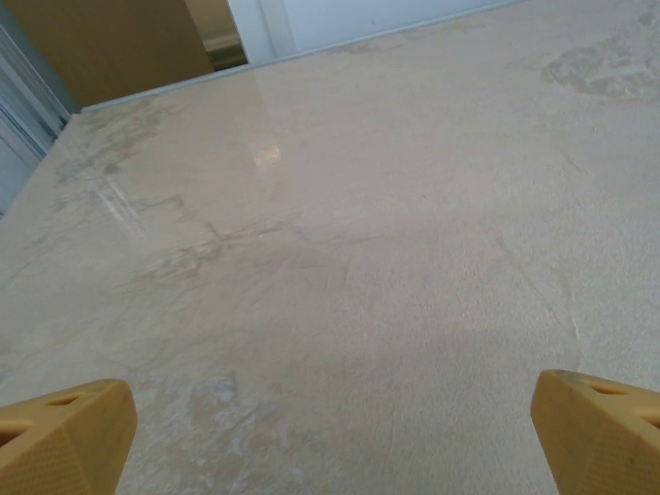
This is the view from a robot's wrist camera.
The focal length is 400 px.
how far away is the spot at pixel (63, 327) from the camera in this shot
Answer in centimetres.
Roughly 23.7 cm from the viewpoint.
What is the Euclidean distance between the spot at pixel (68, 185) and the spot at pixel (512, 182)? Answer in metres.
Around 0.355 m.
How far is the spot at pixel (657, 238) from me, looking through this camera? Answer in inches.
It's about 7.5 in away.
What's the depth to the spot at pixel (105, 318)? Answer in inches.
9.3 in or so.
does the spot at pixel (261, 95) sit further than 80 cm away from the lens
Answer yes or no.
No.
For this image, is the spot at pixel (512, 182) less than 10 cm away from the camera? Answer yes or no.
No.
